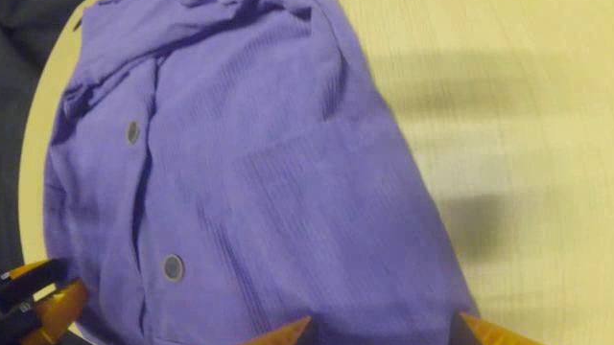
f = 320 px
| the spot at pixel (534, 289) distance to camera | 11.9 cm |
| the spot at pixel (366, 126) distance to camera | 15.9 cm |
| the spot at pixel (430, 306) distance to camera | 13.1 cm |
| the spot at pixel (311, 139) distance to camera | 16.5 cm |
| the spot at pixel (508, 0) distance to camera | 15.0 cm |
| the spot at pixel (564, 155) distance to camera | 12.4 cm |
